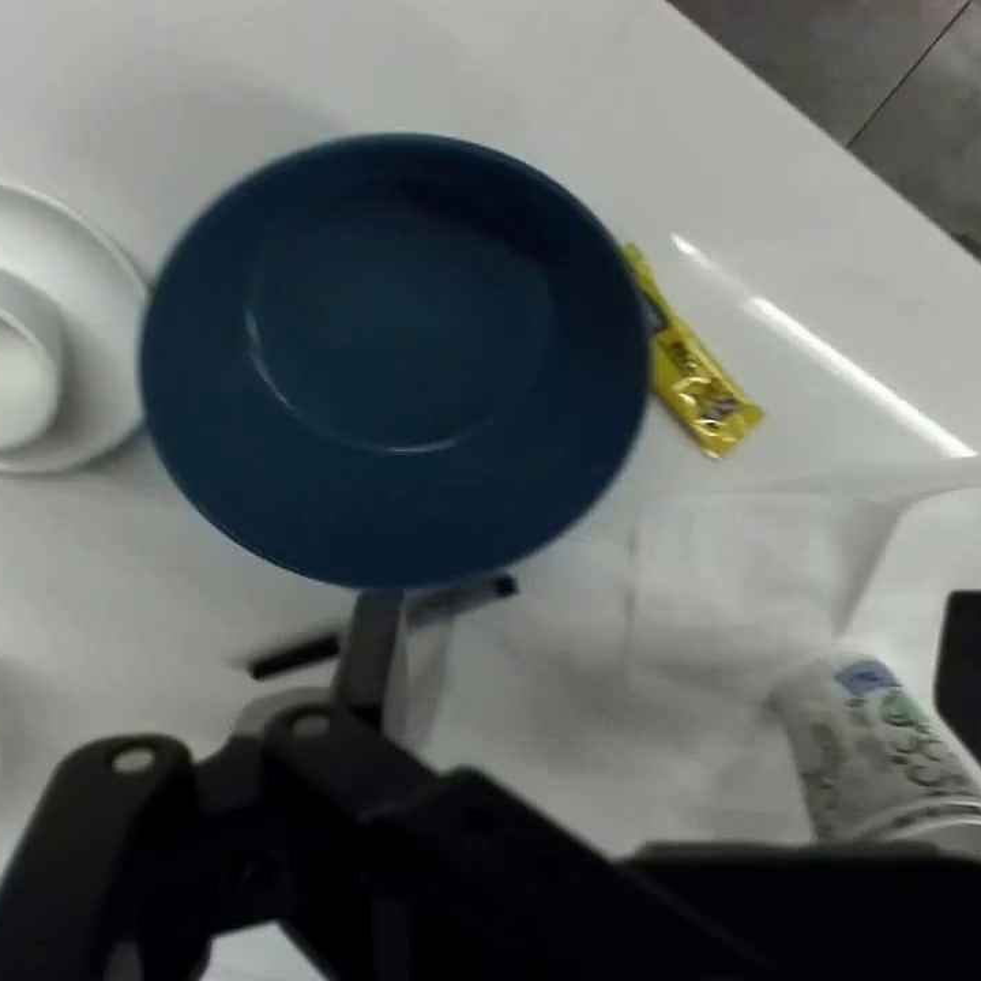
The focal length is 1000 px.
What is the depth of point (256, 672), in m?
0.500
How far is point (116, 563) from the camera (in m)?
0.460
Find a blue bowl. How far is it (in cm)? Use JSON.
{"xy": [394, 369], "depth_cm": 41.4}
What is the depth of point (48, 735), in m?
0.518
